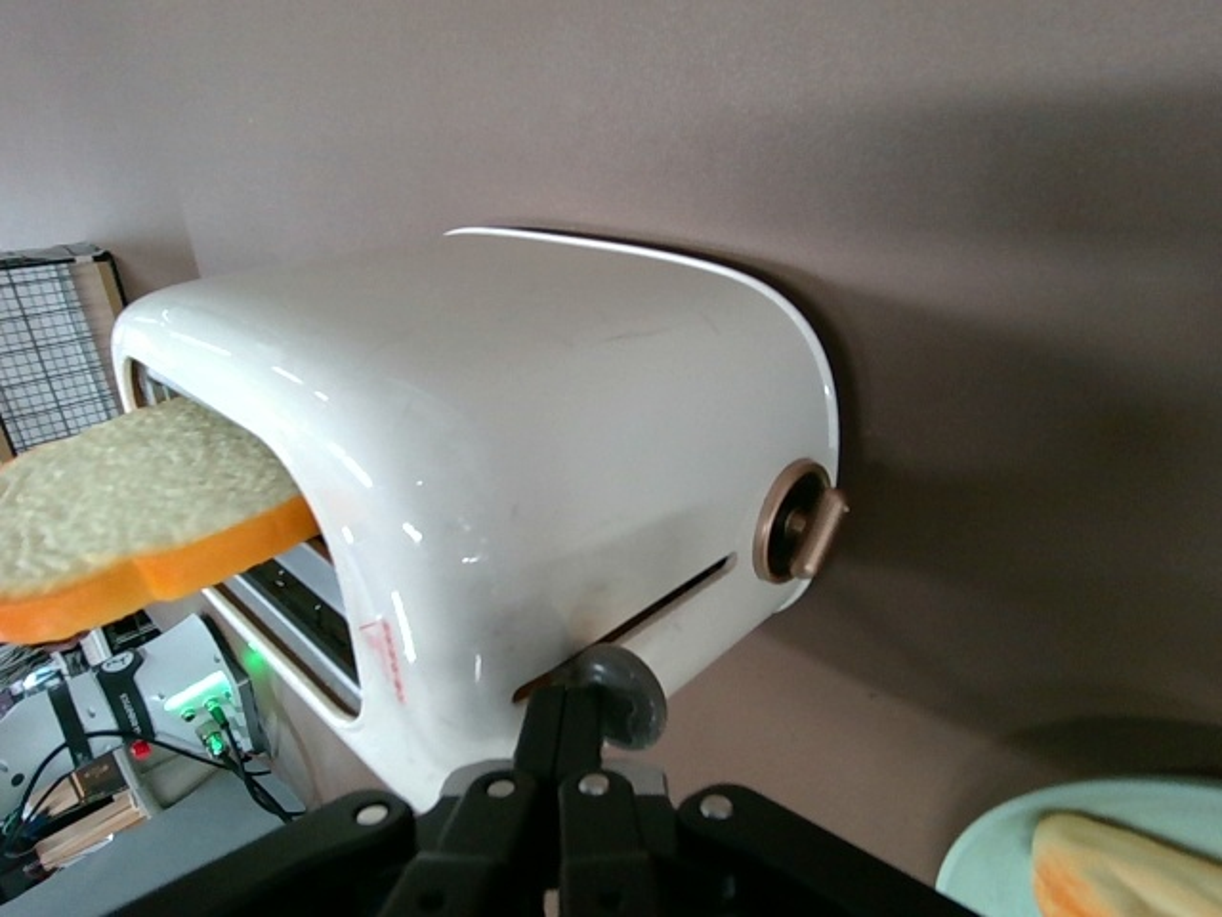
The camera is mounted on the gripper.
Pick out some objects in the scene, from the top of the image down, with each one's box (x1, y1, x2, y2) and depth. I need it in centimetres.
- white toaster: [113, 229, 842, 810]; 15.6 cm
- black wire basket: [0, 245, 122, 455]; 84.5 cm
- bread slice: [0, 397, 317, 644]; 19.9 cm
- gray electronic device: [0, 615, 265, 812]; 98.9 cm
- light green plate: [936, 778, 1222, 917]; 24.8 cm
- bread slice: [1033, 812, 1222, 917]; 21.4 cm

